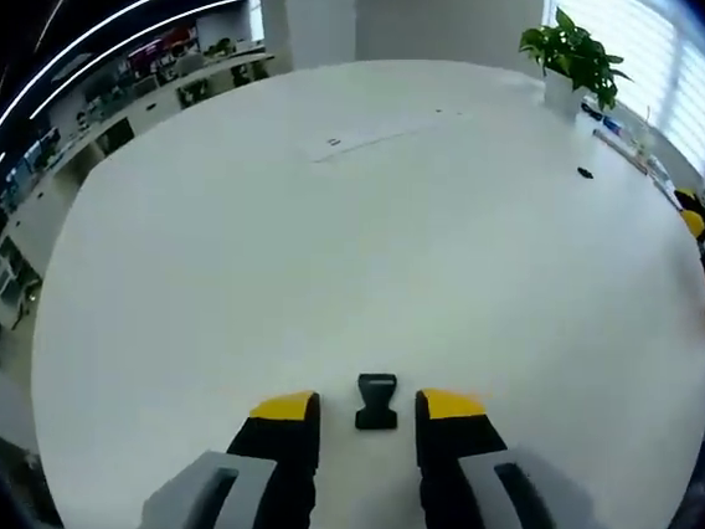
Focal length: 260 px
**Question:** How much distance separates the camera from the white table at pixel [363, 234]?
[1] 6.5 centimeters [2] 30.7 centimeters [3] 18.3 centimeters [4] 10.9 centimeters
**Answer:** [3] 18.3 centimeters

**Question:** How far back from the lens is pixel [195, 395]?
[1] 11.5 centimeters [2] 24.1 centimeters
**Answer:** [1] 11.5 centimeters

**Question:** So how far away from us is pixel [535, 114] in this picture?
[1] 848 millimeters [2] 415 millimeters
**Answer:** [2] 415 millimeters

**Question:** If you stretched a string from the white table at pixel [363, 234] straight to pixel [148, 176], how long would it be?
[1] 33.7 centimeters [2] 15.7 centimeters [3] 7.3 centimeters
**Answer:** [1] 33.7 centimeters

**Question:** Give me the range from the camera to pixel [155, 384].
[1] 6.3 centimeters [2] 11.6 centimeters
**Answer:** [2] 11.6 centimeters

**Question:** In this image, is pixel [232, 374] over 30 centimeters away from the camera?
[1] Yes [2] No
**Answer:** [2] No

